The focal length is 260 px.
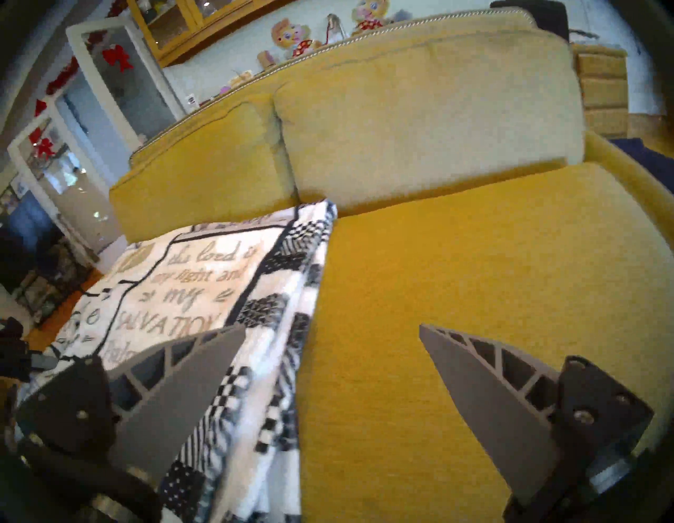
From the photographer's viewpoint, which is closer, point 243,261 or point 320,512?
point 320,512

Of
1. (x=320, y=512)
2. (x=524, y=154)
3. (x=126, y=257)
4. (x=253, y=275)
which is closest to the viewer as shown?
(x=320, y=512)

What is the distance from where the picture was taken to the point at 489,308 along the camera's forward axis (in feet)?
0.737

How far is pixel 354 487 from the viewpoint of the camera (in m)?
0.160

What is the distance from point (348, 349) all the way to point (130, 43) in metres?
2.717

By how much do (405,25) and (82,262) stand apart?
4.596 meters

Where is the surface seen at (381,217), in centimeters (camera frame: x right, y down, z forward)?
(7.9, -6.7, 40.9)

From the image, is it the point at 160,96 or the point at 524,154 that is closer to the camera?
the point at 524,154

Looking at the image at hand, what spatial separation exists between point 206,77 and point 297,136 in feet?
6.662

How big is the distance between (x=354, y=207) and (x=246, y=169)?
0.866ft

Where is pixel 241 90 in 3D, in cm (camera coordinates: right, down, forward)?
(-26.7, -49.3, 69.4)

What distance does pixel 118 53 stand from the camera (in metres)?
1.417

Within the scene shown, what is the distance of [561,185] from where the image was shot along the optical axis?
310 millimetres

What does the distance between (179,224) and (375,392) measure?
635 millimetres

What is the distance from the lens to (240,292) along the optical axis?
1.094 feet

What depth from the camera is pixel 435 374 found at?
20.1 centimetres

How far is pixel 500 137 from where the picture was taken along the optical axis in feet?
1.332

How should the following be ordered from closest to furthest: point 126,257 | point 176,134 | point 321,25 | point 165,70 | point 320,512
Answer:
1. point 320,512
2. point 126,257
3. point 176,134
4. point 321,25
5. point 165,70

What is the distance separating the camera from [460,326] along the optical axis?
0.223 metres

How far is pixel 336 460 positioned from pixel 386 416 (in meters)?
0.051

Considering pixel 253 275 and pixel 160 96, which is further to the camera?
pixel 160 96

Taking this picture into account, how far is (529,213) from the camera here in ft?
0.958

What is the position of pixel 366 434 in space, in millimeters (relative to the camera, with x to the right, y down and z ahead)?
(27, 135, 185)
